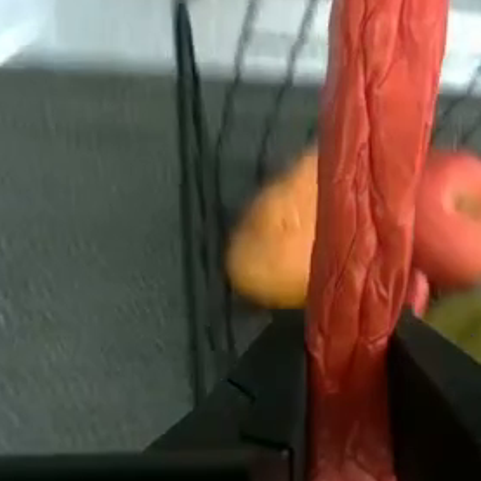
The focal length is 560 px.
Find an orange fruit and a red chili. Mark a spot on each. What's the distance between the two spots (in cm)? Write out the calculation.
Orange fruit: pixel (275, 254), depth ≈ 26.8 cm
Red chili: pixel (368, 160), depth ≈ 8.7 cm
Gap across the image ≈ 2.9 cm
Depth gap = 26.8 - 8.7 = 18.1 cm
Straight-line distance = sqrt(gap across the image^2 + depth gap^2) = sqrt(2.9^2 + 18.1^2) = 18.3 cm
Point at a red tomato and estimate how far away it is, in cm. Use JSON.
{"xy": [461, 219], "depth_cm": 28.7}
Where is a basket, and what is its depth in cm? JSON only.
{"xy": [204, 195], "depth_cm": 32.2}
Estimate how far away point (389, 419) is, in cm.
8.8
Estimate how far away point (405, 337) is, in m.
0.087
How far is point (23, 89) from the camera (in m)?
0.312
